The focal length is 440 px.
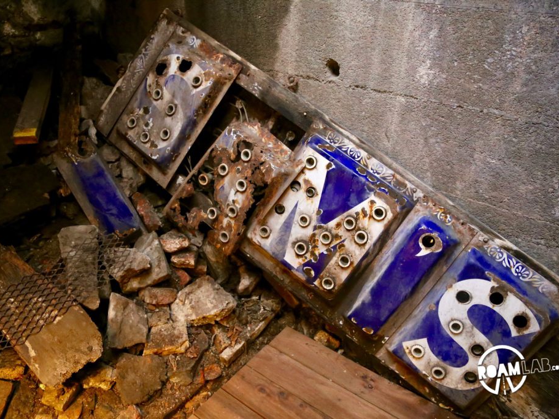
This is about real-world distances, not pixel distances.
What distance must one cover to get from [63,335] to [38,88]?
187 cm

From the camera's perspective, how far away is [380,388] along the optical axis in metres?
2.29

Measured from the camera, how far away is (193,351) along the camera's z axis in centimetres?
264

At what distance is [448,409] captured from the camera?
7.60ft

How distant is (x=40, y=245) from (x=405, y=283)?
2.35m

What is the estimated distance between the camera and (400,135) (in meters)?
2.82

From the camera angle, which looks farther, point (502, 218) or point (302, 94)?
point (302, 94)

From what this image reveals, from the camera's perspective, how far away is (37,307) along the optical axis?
241 centimetres

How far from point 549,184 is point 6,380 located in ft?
10.3

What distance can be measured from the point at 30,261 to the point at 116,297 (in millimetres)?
711

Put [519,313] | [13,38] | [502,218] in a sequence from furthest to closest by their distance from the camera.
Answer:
[13,38] → [502,218] → [519,313]

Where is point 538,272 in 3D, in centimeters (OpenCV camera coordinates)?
(129, 31, 222)

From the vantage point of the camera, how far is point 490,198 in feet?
8.62

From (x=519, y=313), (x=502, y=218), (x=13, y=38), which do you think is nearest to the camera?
(x=519, y=313)

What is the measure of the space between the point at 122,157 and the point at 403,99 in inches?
79.2

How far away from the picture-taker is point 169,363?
2.59 meters

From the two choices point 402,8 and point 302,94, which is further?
point 302,94

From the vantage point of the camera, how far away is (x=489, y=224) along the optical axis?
266 centimetres

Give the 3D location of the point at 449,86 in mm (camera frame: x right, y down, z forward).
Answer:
(990, -715, 2587)

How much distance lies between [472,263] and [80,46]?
124 inches

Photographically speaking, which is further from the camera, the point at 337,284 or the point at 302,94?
the point at 302,94

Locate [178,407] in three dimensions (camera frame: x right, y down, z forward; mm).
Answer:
(-572, 1116, 2484)

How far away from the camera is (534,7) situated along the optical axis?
2.27 metres
